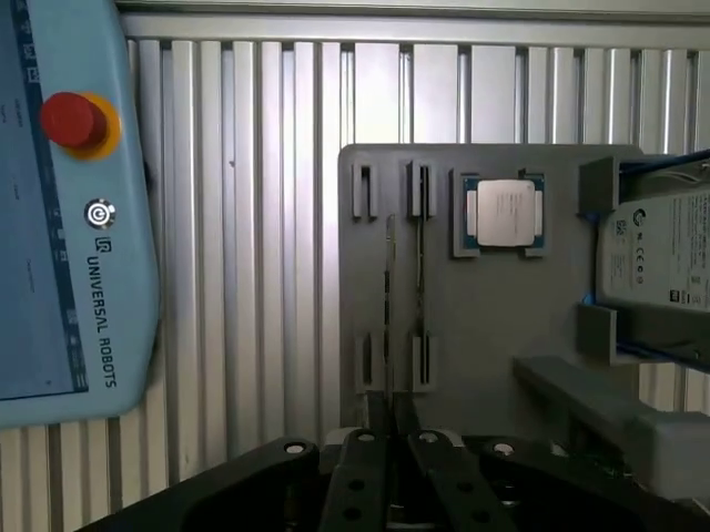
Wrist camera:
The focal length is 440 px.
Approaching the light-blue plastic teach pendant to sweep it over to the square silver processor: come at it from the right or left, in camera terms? left
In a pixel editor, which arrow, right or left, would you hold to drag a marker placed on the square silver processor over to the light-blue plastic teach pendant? left
